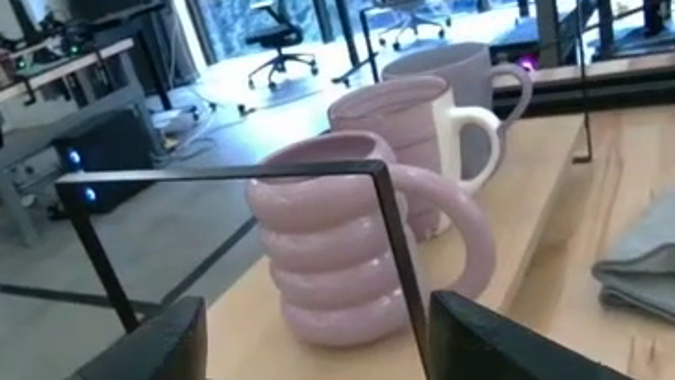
In the real scene, the surface at [306, 284] and the surface at [62, 240] are separated by 10.6 ft, point to point.
In the real scene, the surface at [4, 308] and the surface at [203, 128] are separated by 6.8 ft, point to point.
In the real scene, the surface at [434, 119] and the surface at [306, 4] are separated by 15.1 ft, point to point.
The surface at [306, 4] sits 15.7 ft from the camera.
The front-to-back separation from the surface at [434, 119] back to the surface at [4, 308] is 7.1 ft.
